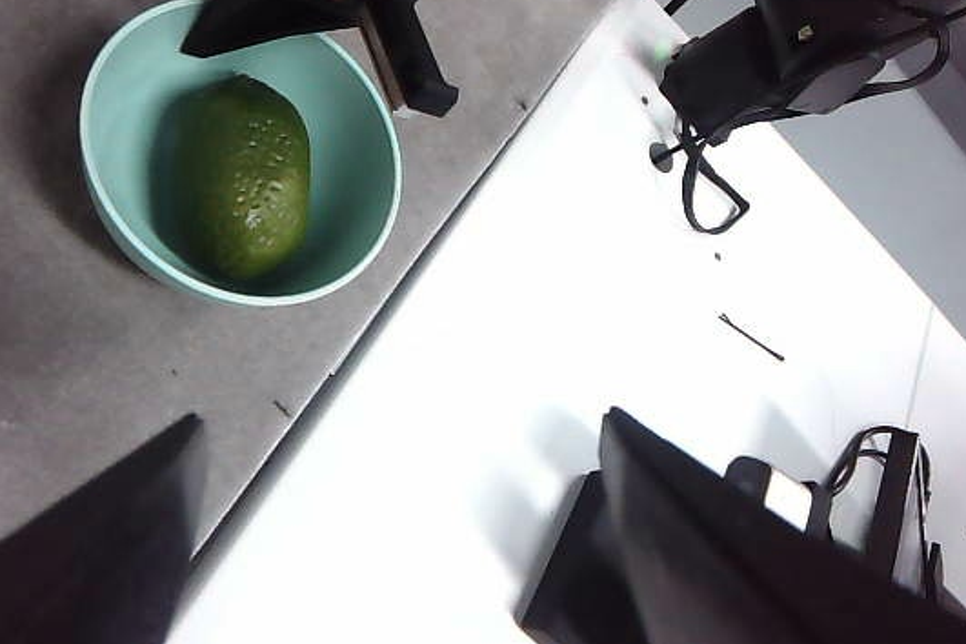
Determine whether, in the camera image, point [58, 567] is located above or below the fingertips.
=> below
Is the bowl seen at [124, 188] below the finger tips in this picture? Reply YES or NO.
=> NO
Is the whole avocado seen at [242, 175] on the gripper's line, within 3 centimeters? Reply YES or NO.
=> NO
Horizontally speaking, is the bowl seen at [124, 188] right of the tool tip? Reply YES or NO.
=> NO
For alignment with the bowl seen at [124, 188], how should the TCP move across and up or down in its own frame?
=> 4.3 inches left, then 0.9 inches down
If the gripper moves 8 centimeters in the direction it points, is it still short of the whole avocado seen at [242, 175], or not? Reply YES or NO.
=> YES
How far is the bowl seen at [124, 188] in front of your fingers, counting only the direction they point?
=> 7.9 inches
